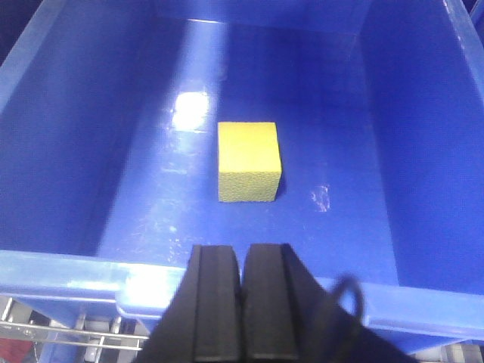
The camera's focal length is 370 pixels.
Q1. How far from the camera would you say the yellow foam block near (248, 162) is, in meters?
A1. 0.341 meters

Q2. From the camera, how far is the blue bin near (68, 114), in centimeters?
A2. 31.1 centimeters

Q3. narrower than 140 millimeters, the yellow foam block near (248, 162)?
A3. Yes

